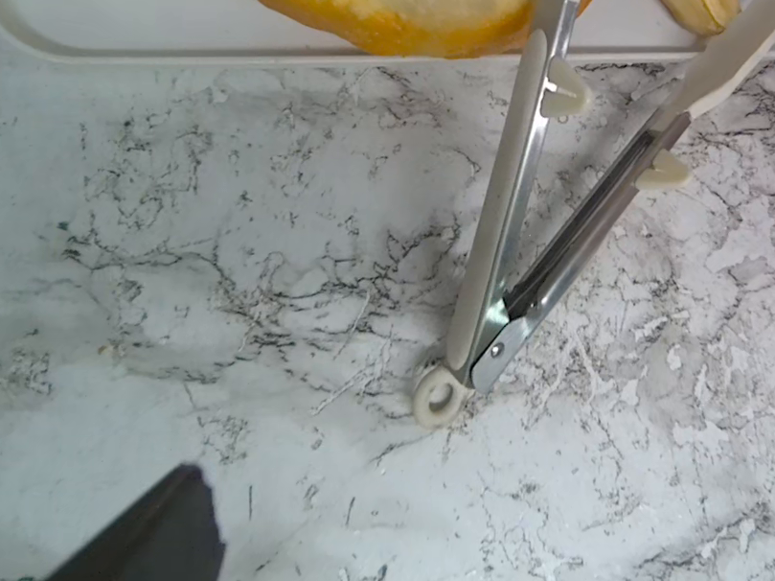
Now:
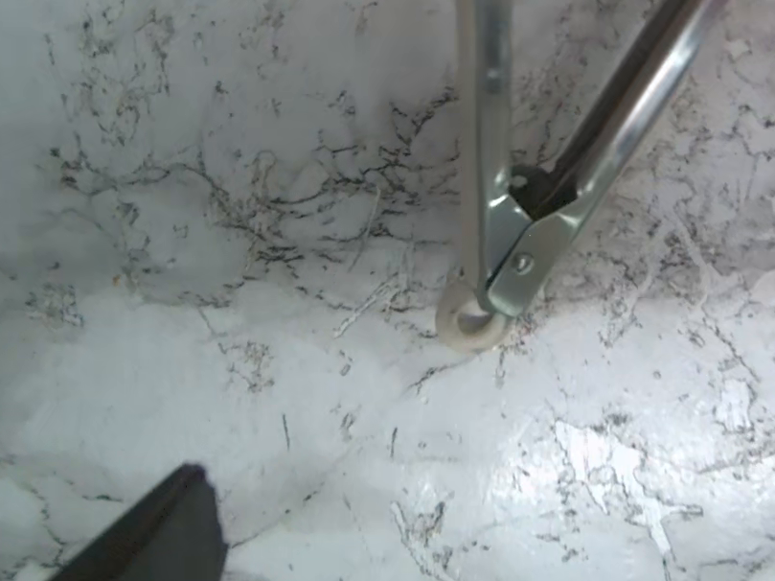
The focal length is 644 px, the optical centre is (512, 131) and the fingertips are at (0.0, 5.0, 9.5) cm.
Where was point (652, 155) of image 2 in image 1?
[566, 294]
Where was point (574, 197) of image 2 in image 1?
[529, 311]
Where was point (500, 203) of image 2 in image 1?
[495, 307]
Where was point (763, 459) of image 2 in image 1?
[623, 518]
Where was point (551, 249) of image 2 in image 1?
[512, 347]
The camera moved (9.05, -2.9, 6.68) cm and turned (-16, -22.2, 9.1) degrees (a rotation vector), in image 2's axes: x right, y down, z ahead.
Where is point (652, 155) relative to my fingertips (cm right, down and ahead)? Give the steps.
Same point in image 1: (566, 294)
Lens distortion: small
With the camera's turn undone = (566, 294) rotated by (16, 22.2, -9.1) degrees = (848, 85)
Shift in x = 848 - 652 = 196 px
Pixels from centre = 848 - 512 = 336 px
Depth = (focal length * move right - pixels from centre * move ahead) / shift = (644 * 9.05 - 336 * 6.68) / 196 = (5828.2 - 2244.48) / 196 = 3583.72 / 196 = 18.3 cm
Right of the camera = (x - centre x) * depth / focal length = (652 - 512) * 18.3 / 644 = 4.0 cm
Down from the camera = (y - centre y) * depth / focal length = (155 - 131) * 18.3 / 644 = 0.7 cm
Offset = (right, down, depth) - fingertips = (4.0, 0.7, 18.3) - (0.0, 5.0, 9.5) = (4.0, -4.3, 8.8) cm
Between the fingers? no
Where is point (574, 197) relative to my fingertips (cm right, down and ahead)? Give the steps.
Same point in image 1: (529, 311)
Lens distortion: small
With the camera's turn undone = (529, 311) rotated by (16, 22.2, -9.1) degrees = (806, 107)
Shift in x = 806 - 574 = 232 px
Pixels from centre = 806 - 512 = 294 px
Depth = (focal length * move right - pixels from centre * move ahead) / shift = (644 * 9.05 - 294 * 6.68) / 232 = (5828.2 - 1963.92) / 232 = 3864.28 / 232 = 16.7 cm
Right of the camera = (x - centre x) * depth / focal length = (574 - 512) * 16.7 / 644 = 1.6 cm
Down from the camera = (y - centre y) * depth / focal length = (197 - 131) * 16.7 / 644 = 1.7 cm
Offset = (right, down, depth) - fingertips = (1.6, 1.7, 16.7) - (0.0, 5.0, 9.5) = (1.6, -3.3, 7.2) cm
Between the fingers? no
